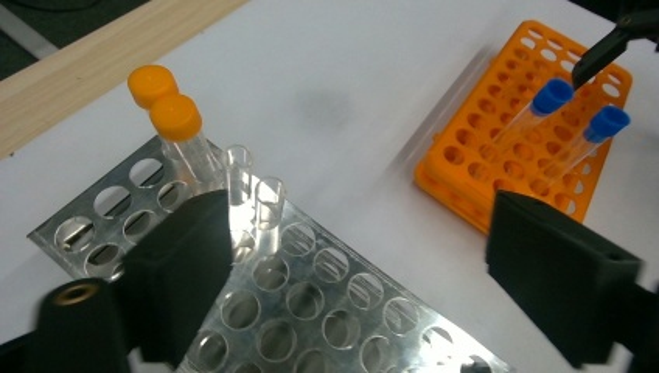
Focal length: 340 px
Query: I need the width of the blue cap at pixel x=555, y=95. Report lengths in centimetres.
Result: 1.4 cm
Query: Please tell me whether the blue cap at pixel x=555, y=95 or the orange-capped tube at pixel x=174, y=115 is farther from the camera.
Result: The blue cap
